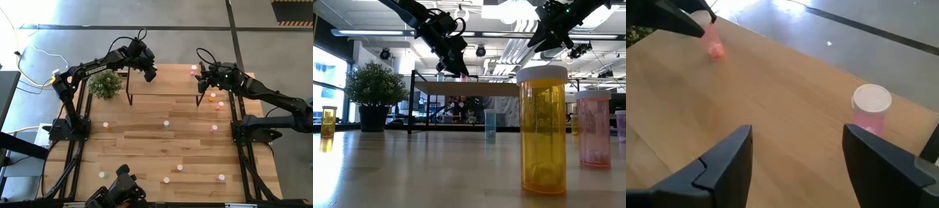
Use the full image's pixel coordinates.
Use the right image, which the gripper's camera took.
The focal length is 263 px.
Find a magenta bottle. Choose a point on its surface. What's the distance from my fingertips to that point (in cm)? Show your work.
Where the fingertips would meet: pixel (802, 134), depth ≈ 10.9 cm
Magenta bottle: pixel (870, 108), depth ≈ 18.3 cm
Forward = object depth - fingertip depth = 18.3 - 10.9 = 7.4 cm
Right of the fingertips ≈ 5.5 cm
Down from the fingertips ≈ -0.5 cm
Total distance = √(forward² + right² + down²) = √(7.4² + 5.5² + (-0.5)²) = 9.2 cm
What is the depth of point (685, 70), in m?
0.336
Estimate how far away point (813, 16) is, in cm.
207.0
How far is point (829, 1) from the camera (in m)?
2.187
